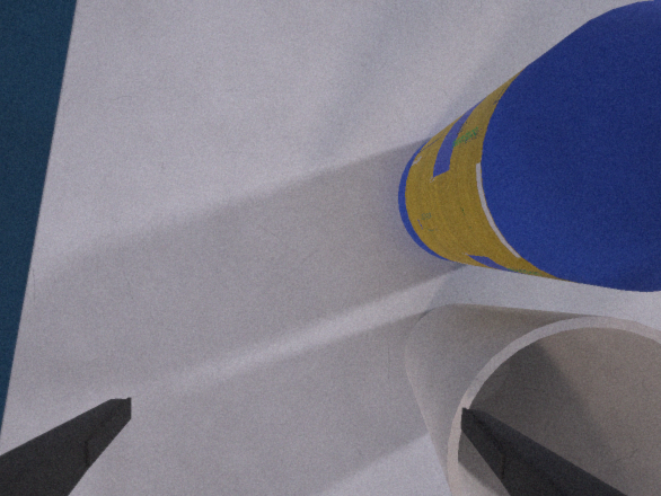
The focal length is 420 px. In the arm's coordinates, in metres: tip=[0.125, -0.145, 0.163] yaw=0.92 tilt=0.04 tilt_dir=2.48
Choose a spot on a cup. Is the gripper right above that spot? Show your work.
Cup: pixel (540, 397)
Going straight down, the gripper lands at: (298, 326)
Gap right in the picture: about 0.111 m
Gap up in the picture: about -0.021 m
Picture right, in the arm's axes = (cos(yaw), sin(yaw)) = (cos(0.92), sin(0.92)) = (0.606, 0.796)
Picture up, in the arm's axes = (-sin(yaw), cos(yaw)) = (-0.796, 0.606)
Move = gap right * picture right + gap up * picture up = 0.111 * (0.606, 0.796) + (-0.021) * (-0.796, 0.606) = (0.084, 0.076) m
Target = tip + move = (0.125, -0.145) + (0.084, 0.076) = (0.209, -0.069) m
Length of the move = sqrt(0.084^2 + 0.076^2) = 0.113 m
Lined up (within 0.02 m)? 0.113 >= 0.02, so no
